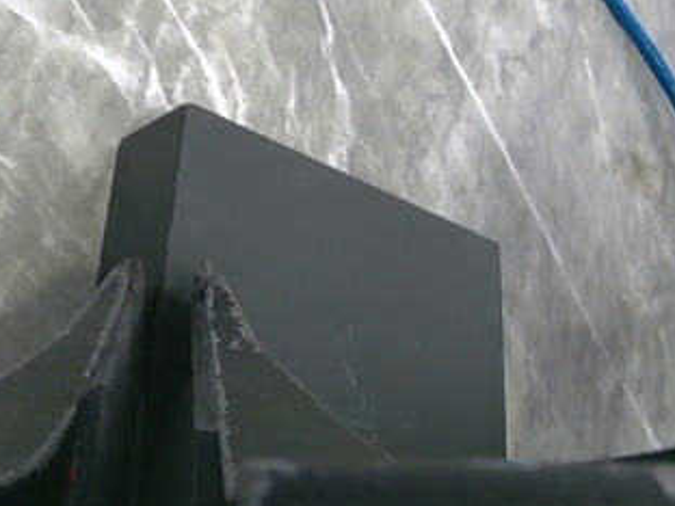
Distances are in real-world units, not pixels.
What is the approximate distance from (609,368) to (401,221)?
0.13 m

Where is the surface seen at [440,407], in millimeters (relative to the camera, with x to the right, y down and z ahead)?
(22, 33, 193)

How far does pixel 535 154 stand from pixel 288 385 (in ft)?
0.72

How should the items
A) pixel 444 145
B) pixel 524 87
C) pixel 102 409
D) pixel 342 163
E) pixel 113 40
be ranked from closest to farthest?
pixel 102 409 < pixel 113 40 < pixel 342 163 < pixel 444 145 < pixel 524 87

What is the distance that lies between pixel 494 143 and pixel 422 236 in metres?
0.09

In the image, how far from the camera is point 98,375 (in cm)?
9.4

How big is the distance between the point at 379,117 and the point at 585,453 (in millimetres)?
123

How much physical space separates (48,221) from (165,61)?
2.02 inches

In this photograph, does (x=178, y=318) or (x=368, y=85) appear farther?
(x=368, y=85)

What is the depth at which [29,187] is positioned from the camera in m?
0.16

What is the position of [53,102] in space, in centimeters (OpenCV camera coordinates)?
(-5.8, -3.1, 16.6)

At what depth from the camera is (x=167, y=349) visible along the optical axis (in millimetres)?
146

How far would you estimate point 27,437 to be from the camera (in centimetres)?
7.5

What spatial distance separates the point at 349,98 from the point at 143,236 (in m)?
0.10

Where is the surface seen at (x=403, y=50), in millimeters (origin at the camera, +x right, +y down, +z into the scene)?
(19, -61, 257)

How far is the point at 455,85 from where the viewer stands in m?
0.27

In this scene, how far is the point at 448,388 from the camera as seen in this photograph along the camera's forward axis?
0.645 ft

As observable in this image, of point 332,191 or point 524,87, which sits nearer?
point 332,191

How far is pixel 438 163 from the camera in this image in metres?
0.26

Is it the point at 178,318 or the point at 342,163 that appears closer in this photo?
the point at 178,318

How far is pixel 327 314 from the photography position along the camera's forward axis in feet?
0.57

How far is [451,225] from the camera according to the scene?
0.690 feet

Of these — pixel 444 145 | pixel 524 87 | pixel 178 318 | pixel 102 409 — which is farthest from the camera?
pixel 524 87
